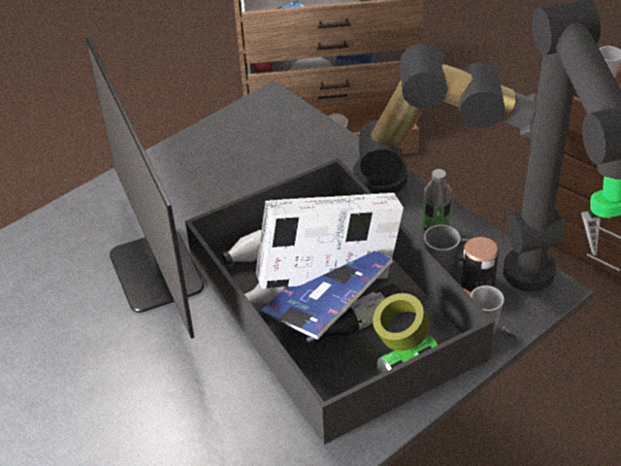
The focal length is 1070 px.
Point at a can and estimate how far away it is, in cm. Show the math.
Location: (479, 263)
Edges: (478, 286), (482, 237)
Span in pixels = √((482 − 478)² + (286 − 237)²) = 49 px
Real span ≈ 10.8 cm
Distance from the camera = focal length × real span / span in pixels = 1070 × 10.8 / 49 = 235.8 cm
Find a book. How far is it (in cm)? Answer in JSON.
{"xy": [326, 295], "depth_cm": 221.3}
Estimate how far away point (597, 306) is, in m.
3.48
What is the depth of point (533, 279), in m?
2.34
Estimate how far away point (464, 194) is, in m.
3.89
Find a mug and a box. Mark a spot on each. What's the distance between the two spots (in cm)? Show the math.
Mug: at (444, 247), depth ≈ 242.7 cm
Box: at (323, 235), depth ≈ 220.3 cm
Offset across the image ≈ 27.8 cm
Depth offset = 242.7 − 220.3 = 22.4 cm
Distance = √(offset across the image² + depth offset²) = √(27.8² + 22.4²) = 35.7 cm
